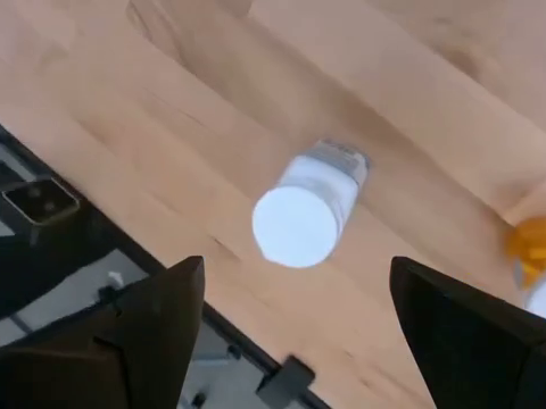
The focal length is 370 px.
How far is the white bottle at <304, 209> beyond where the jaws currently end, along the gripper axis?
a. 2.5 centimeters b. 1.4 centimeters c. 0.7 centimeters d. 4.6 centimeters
d
